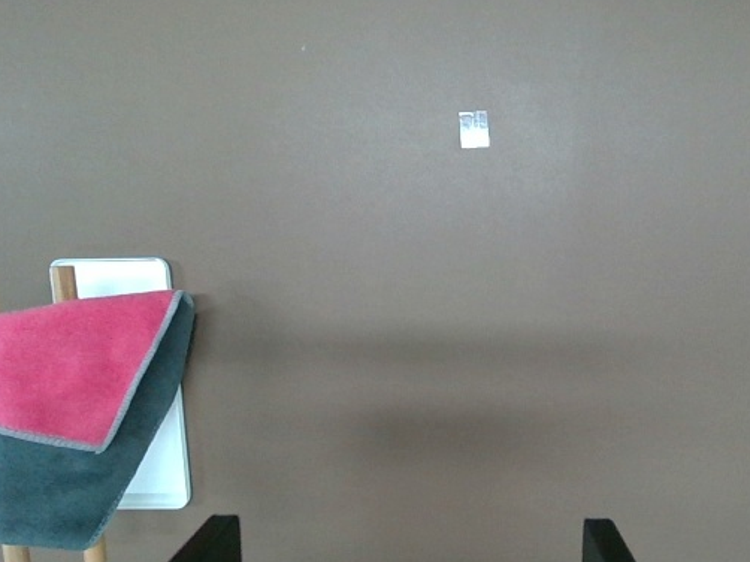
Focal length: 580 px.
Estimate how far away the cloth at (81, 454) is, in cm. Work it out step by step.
Actual size ≈ 19.3 cm
Edges: (81, 301), (81, 549)
Apparent size = 549 - 301 = 248 px
Depth = focal length × actual size / apparent size = 580 × 19.3 / 248 = 45.1 cm
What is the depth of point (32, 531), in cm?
42.5
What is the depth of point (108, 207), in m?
0.522
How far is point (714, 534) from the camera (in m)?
0.560
